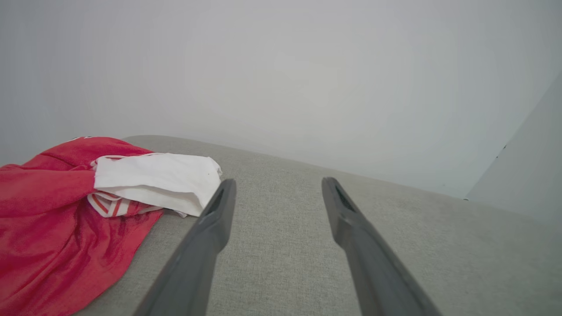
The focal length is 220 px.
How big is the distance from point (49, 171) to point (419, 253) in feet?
1.341

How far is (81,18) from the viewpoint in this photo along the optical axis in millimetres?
460

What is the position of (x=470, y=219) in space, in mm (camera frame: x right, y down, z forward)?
(320, 114, 351)

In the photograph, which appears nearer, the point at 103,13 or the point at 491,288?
the point at 491,288

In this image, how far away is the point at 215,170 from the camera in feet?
0.916

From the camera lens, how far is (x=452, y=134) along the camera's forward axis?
23.44 inches

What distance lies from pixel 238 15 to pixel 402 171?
0.612m

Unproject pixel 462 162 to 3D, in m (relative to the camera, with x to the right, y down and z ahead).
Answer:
(0.550, 0.032, 0.637)

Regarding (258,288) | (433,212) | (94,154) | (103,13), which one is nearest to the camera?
(258,288)

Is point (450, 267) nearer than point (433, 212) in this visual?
Yes

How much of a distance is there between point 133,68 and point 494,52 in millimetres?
877

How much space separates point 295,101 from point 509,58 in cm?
53.9

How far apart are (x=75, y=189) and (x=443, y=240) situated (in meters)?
0.434

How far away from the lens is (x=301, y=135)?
595 mm

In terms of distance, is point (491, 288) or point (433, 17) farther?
point (433, 17)

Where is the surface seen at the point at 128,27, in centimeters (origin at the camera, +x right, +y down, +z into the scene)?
(-34.0, -27.9, 47.3)

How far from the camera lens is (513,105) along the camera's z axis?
557mm

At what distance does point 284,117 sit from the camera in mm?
573

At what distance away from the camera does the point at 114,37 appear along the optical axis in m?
0.481

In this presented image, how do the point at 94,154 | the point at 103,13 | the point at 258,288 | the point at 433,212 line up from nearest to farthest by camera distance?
the point at 258,288, the point at 94,154, the point at 433,212, the point at 103,13

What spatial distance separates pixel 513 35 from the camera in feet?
1.573

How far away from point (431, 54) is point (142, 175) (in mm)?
629

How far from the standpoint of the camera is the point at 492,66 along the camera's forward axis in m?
0.512
